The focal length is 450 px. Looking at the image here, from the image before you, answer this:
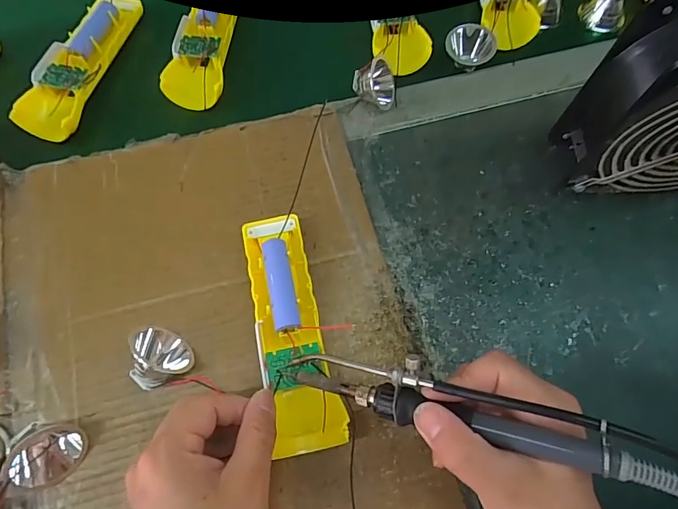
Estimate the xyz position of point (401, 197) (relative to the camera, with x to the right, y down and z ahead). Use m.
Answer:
(0.049, -0.045, 0.357)

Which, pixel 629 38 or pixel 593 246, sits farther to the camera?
pixel 593 246

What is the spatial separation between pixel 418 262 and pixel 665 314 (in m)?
0.180

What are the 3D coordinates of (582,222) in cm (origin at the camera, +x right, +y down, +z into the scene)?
(18.8, -2.5, 34.6)

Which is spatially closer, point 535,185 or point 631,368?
point 631,368

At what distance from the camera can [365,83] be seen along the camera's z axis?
0.356 m

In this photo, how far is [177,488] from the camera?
0.212m

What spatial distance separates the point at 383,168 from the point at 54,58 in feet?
0.932

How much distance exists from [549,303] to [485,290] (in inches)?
1.83

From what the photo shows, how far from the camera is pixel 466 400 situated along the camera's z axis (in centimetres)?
23.0

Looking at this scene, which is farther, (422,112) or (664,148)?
(422,112)

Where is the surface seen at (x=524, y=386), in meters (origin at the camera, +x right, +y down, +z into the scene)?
(0.092, 0.066, 0.224)

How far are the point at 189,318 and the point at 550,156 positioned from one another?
306mm

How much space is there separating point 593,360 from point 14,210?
44.0 cm

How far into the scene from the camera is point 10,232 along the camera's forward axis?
33.3 cm

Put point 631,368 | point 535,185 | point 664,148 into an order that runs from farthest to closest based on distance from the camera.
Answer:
point 535,185, point 631,368, point 664,148

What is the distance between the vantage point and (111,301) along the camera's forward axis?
0.324m

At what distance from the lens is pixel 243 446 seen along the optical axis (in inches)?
9.38

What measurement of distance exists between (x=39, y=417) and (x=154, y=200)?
16.7 centimetres

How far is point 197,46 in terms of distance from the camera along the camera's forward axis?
374 mm

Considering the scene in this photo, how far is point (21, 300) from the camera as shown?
319 millimetres

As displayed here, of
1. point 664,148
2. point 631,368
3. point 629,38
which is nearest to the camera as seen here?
point 629,38

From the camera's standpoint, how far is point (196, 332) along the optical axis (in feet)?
1.049
